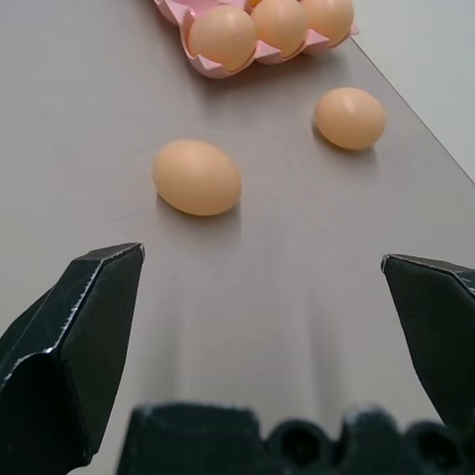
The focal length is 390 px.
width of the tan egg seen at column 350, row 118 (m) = 0.045
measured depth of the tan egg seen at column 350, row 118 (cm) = 25.1
